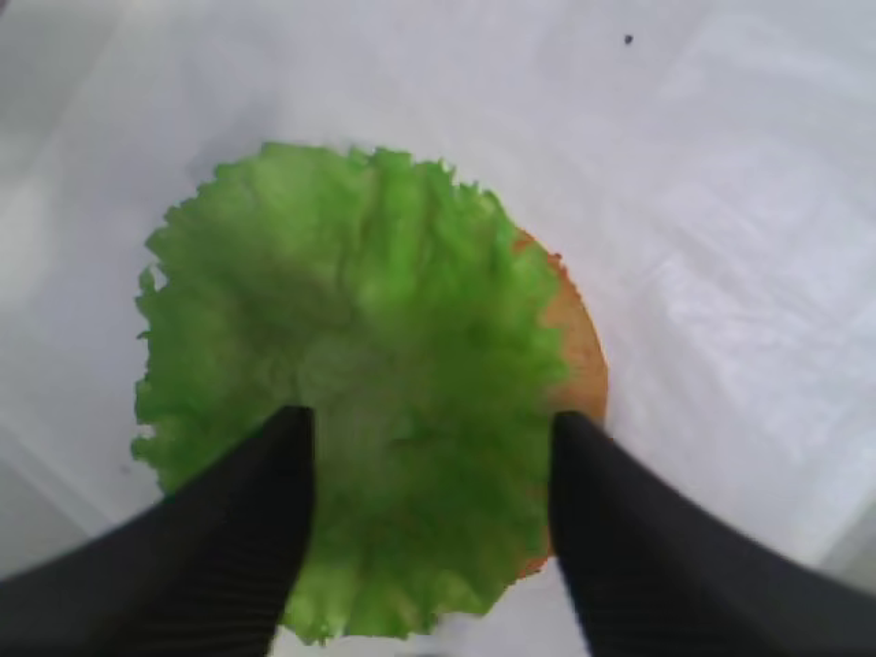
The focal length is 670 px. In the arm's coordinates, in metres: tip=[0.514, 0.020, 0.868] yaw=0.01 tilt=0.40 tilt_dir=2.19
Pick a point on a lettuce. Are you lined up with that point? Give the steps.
Lettuce: at (348, 409)
Spot straight below the gripper: (468, 413)
Gap right in the image ≈ -0.028 m
Gap up in the image ≈ -0.001 m
Image right, in the arm's axes = (cos(yaw), sin(yaw)) = (cos(0.01), sin(0.01)) = (1.000, 0.010)
Image up, in the arm's axes = (-sin(yaw), cos(yaw)) = (-0.010, 1.000)
Move = gap right × image right + gap up × image up = -0.028 × (1.000, 0.010) + (-0.001) × (-0.010, 1.000) = (-0.028, -0.001) m
Target = tip + move = (0.514, 0.020) + (-0.028, -0.001) = (0.486, 0.019) m
Length of the move = √((-0.028)² + (-0.001)²) = 0.028 m
Lined up (within 0.02 m)? 0.028 ≥ 0.02, so no
